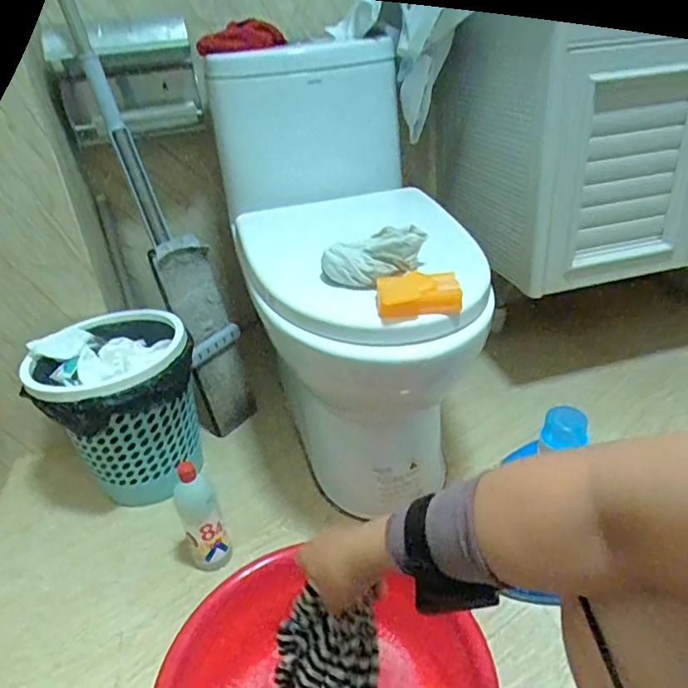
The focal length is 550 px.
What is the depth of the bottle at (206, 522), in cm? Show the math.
Edge pixels: (182, 461), (217, 569)
True size: about 17.5 cm
Size in pixels = sqrt((217 - 182)^2 + (569 - 461)^2) = 114 px
Depth = focal length * true size / size in pixels = 550 * 17.5 / 114 = 84.4 cm
